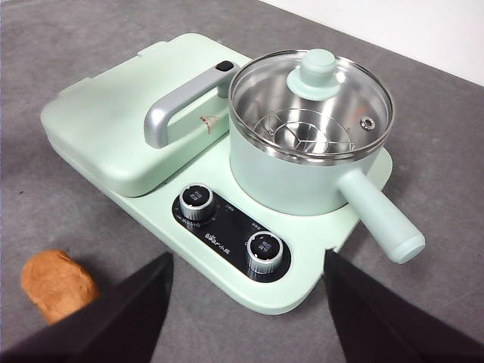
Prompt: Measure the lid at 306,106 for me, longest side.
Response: 0.154 meters.

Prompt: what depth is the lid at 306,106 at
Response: 0.317 meters.

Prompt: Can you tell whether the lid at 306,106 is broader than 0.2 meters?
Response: Nope.

